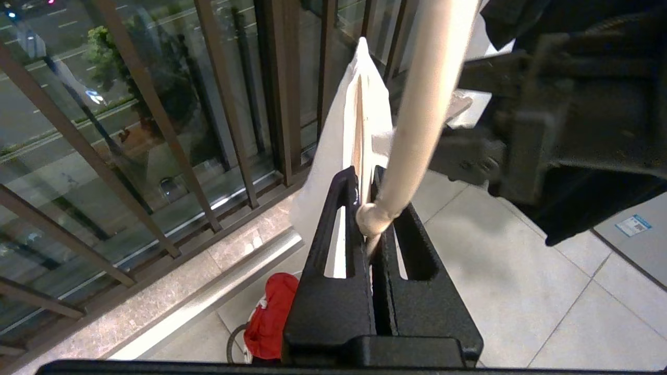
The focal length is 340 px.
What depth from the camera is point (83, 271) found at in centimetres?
82.9

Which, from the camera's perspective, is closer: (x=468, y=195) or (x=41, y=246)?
(x=41, y=246)

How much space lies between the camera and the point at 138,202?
79.1 centimetres

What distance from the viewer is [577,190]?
0.73 metres

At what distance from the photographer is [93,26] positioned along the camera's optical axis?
48.0 centimetres

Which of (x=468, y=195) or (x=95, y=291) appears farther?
(x=468, y=195)

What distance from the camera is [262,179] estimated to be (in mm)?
1102

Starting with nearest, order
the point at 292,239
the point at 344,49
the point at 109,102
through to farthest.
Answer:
1. the point at 109,102
2. the point at 344,49
3. the point at 292,239

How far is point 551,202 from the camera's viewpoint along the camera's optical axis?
0.77m

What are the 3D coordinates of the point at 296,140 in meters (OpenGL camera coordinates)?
(-0.111, 0.150, -1.005)

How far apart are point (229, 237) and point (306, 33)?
642mm

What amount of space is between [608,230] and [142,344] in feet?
5.77

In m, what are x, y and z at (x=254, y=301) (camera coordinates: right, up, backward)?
(-0.285, -0.393, -1.211)

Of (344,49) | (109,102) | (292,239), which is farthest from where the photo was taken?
(292,239)

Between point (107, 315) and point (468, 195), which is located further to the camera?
point (468, 195)

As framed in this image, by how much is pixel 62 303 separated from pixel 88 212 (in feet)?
0.94

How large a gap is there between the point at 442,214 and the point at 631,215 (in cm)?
68.3

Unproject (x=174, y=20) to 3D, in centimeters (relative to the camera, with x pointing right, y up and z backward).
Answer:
(-26.0, 28.0, -55.1)

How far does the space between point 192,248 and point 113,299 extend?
0.23 meters

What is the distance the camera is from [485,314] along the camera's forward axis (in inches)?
48.92

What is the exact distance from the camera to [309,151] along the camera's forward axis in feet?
3.63

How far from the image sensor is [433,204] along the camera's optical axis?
1.49 meters

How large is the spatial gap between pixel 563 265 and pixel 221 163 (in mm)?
1362
